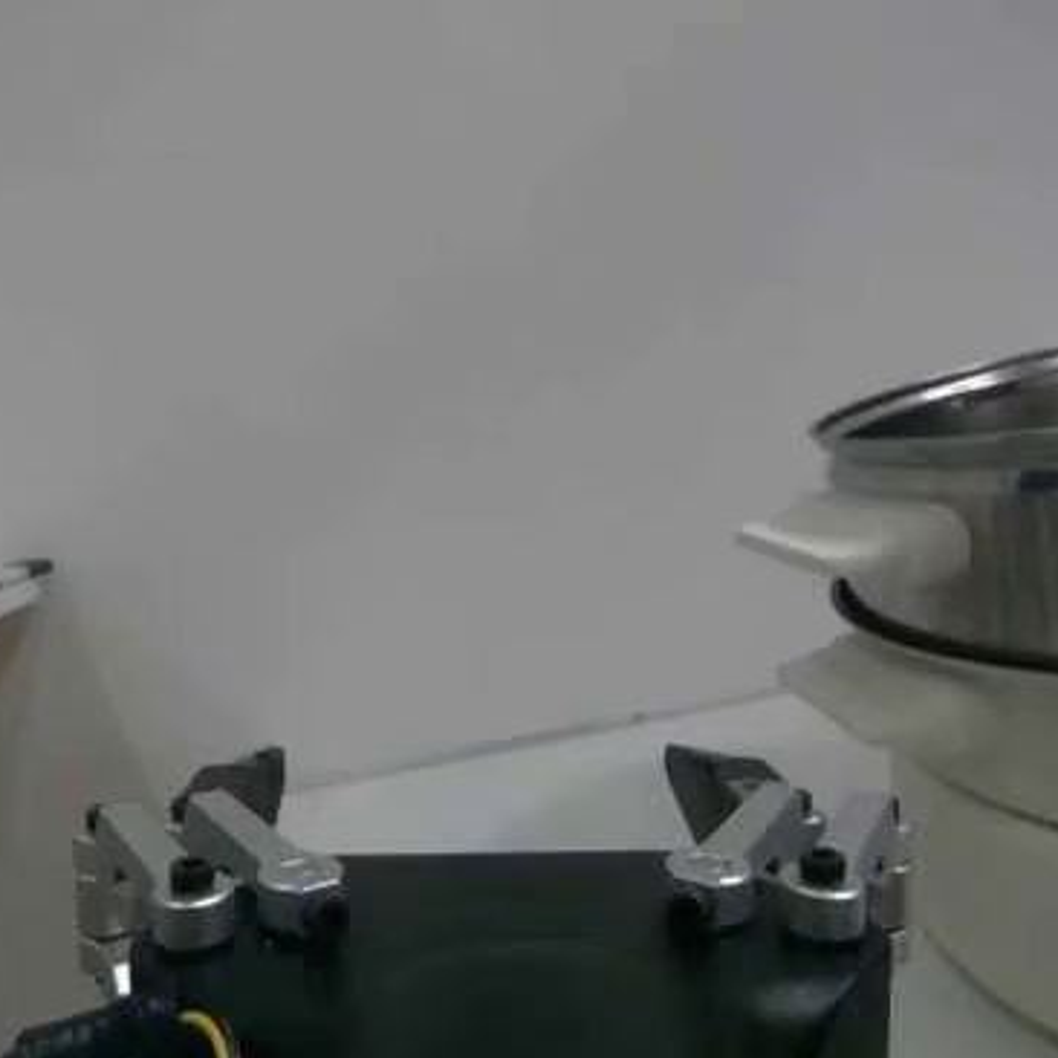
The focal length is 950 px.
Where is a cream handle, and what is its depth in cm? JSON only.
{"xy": [845, 536], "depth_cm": 30.9}
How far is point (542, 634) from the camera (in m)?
0.701
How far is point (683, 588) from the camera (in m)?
0.688
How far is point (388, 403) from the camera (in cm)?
67.9
